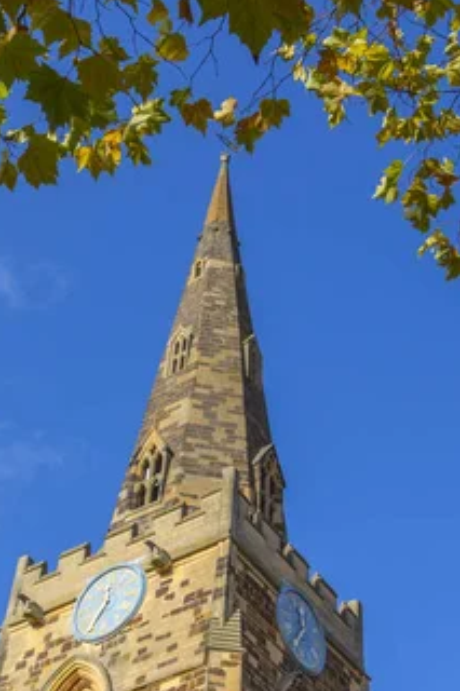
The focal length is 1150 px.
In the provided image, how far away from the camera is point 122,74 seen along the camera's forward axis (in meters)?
5.47

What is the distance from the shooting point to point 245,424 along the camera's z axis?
28.1 metres

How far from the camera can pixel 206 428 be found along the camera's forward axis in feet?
90.3

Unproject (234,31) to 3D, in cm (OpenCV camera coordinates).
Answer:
(2, -117, 443)

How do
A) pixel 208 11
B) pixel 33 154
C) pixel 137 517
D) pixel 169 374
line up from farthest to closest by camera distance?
1. pixel 169 374
2. pixel 137 517
3. pixel 33 154
4. pixel 208 11

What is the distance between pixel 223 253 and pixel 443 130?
91.7 ft

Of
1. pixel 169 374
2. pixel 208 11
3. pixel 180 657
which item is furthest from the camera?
pixel 169 374

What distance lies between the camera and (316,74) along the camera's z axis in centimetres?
776

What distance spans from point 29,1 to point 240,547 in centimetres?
1731

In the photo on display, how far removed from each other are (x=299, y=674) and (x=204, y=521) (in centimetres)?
339

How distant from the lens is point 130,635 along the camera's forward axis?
20866 millimetres

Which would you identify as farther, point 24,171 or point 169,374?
point 169,374

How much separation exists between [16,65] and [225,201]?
34.9 m

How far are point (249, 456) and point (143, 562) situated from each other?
5.58 meters

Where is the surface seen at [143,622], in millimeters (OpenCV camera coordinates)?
(-1595, 5119, 20904)

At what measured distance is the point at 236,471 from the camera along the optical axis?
78.0 ft

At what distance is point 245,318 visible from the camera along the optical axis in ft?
108

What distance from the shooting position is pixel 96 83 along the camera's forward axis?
4.99 metres

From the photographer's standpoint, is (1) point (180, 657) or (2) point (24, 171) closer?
(2) point (24, 171)

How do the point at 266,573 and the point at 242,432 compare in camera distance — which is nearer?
the point at 266,573

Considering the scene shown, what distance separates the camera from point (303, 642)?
2218cm

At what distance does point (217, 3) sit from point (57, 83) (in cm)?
82

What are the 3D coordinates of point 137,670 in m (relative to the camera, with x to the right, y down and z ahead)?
(-1.64, 5.75, 19.98)
